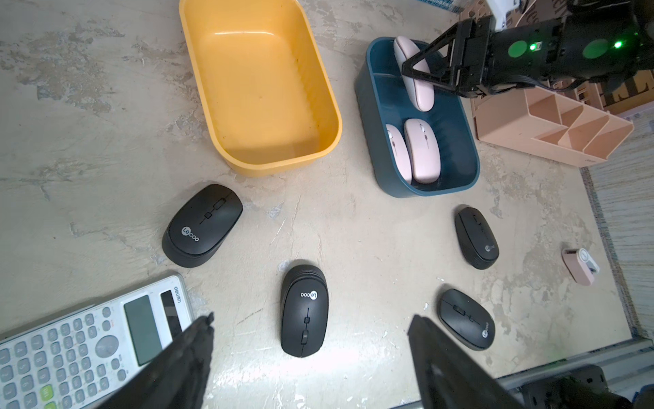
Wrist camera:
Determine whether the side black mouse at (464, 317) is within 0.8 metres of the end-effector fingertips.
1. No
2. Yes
2
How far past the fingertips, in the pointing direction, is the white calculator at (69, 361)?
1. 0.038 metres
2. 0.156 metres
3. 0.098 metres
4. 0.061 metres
4
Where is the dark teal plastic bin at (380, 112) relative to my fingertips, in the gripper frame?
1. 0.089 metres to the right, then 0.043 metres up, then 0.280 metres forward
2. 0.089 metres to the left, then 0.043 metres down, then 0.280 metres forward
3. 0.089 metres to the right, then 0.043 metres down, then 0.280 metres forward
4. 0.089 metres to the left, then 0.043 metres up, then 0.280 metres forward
1
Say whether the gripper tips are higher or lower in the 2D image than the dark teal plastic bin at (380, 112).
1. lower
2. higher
1
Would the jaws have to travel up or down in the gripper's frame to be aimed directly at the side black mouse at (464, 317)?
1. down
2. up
1
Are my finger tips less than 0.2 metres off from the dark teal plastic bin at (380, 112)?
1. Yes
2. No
2
